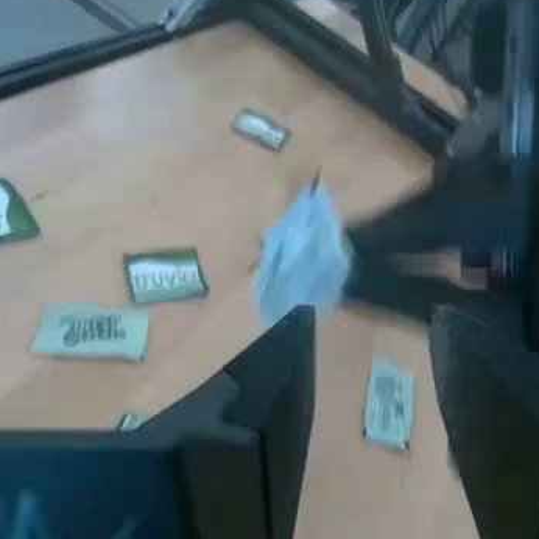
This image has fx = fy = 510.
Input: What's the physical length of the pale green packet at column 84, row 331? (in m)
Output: Along its longest axis, the pale green packet at column 84, row 331 measures 0.06 metres.
